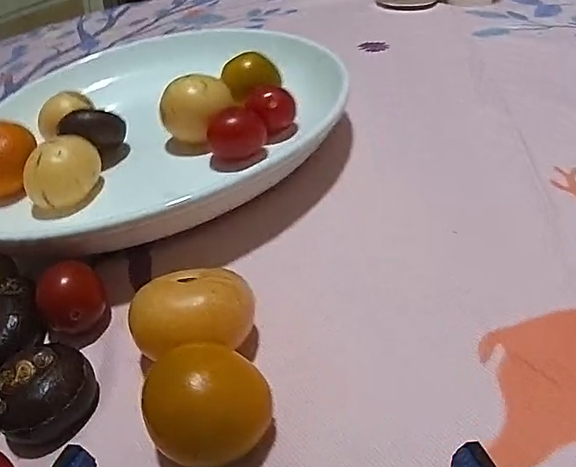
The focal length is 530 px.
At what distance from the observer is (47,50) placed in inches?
22.81

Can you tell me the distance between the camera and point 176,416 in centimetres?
13.8

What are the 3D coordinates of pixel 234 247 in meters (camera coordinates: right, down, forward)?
(-0.024, 0.006, 0.234)

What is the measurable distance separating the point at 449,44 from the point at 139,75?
251 millimetres

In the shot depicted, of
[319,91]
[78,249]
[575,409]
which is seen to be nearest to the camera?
[575,409]

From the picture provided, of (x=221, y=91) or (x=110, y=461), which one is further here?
(x=221, y=91)

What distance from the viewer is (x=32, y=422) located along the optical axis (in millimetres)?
153

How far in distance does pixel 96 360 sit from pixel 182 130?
14.0cm

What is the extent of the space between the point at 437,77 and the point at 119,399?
0.30m

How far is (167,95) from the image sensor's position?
0.926 ft

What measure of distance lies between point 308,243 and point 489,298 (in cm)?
8.1

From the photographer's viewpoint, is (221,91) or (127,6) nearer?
(221,91)

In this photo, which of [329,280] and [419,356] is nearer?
[419,356]

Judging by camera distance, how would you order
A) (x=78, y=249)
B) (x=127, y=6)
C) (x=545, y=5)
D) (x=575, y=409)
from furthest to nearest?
(x=127, y=6), (x=545, y=5), (x=78, y=249), (x=575, y=409)

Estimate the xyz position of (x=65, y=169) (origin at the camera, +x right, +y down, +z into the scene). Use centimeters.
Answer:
(-11.2, -3.5, 25.1)

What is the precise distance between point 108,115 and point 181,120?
4.6cm

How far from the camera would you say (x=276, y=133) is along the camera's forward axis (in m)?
0.29

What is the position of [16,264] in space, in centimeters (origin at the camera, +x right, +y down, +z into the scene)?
(-12.8, 1.1, 22.5)

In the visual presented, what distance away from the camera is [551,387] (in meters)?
0.16

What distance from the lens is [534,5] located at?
0.49m

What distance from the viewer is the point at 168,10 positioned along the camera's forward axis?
0.61 m

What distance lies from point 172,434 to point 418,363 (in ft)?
0.28

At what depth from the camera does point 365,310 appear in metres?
0.20
